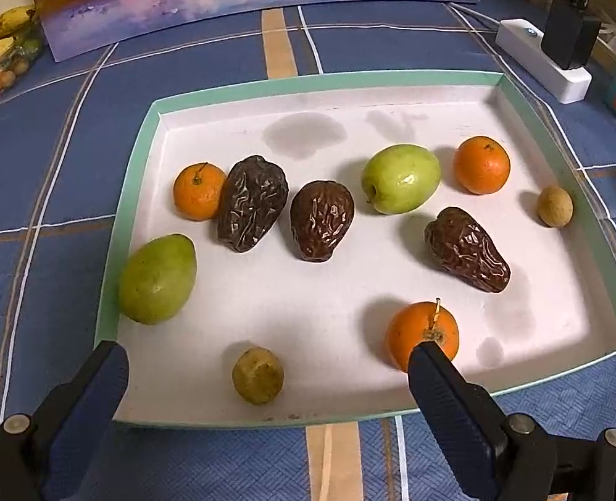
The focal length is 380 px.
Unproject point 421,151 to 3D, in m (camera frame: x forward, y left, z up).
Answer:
(0.209, -0.067, 0.057)

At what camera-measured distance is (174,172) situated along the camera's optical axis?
25.6cm

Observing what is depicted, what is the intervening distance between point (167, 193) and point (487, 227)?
21.3 cm

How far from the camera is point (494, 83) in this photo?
268 mm

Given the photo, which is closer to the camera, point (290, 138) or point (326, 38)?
point (290, 138)

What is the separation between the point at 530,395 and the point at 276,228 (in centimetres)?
17.8

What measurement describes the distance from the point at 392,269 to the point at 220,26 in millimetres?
347

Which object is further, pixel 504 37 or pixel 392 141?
pixel 504 37

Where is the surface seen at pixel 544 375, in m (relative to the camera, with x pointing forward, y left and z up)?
(0.172, -0.132, -0.069)

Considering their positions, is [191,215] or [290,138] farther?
[290,138]

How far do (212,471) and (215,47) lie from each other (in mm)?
372

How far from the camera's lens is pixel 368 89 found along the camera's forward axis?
27.2cm

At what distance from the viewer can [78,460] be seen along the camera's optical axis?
0.216 feet

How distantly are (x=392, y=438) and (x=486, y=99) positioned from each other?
270mm

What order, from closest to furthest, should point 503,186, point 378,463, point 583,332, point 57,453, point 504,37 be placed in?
point 57,453 < point 378,463 < point 583,332 < point 503,186 < point 504,37

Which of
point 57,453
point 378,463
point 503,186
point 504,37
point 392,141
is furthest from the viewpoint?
point 504,37

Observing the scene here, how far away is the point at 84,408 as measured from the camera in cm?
7.3

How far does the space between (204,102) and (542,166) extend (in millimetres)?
260

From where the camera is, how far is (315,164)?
25.2 cm

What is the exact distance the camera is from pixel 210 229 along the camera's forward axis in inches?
8.99

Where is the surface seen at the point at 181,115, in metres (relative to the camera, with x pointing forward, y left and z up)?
(0.270, 0.097, 0.105)

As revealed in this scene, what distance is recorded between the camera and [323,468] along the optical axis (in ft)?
0.521

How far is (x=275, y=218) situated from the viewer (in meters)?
0.230
